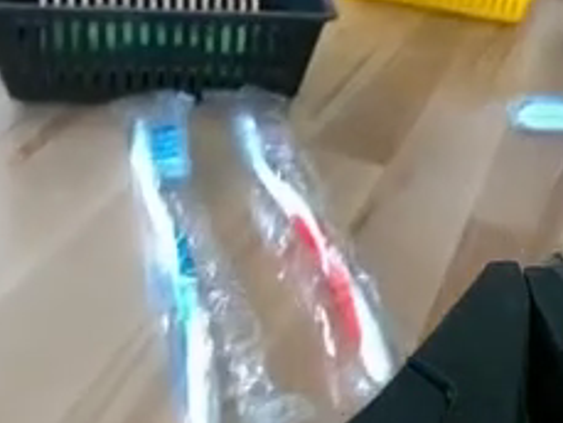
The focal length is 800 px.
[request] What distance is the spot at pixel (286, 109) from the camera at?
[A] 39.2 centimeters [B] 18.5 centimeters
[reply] [A] 39.2 centimeters
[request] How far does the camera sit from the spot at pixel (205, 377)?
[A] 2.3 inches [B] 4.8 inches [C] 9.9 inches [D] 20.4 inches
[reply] [C] 9.9 inches
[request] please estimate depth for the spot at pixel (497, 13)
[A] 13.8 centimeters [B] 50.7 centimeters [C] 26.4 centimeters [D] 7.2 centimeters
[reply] [B] 50.7 centimeters
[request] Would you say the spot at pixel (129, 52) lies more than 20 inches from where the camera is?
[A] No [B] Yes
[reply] [A] No
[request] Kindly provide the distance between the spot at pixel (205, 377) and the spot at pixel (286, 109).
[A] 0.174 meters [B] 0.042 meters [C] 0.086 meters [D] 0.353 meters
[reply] [A] 0.174 meters
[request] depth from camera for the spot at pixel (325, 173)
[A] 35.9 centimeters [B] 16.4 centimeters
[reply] [A] 35.9 centimeters
